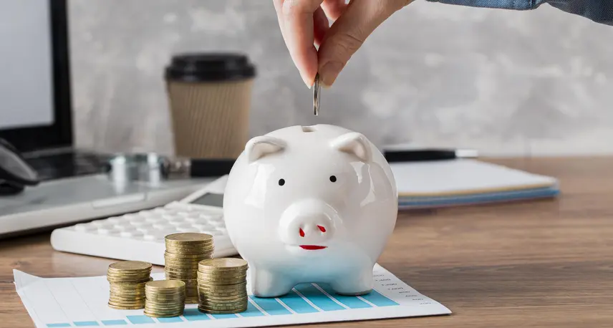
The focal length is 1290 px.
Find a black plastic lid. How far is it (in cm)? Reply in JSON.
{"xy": [210, 67], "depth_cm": 122.6}
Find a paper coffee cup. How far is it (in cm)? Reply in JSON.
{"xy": [210, 104], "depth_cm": 124.1}
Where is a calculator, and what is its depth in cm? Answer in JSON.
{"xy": [151, 229], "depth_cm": 94.2}
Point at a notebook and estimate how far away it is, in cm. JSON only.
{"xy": [467, 183], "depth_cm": 111.8}
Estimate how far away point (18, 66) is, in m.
1.24
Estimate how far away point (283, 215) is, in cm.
80.3
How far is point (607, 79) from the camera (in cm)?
136.0
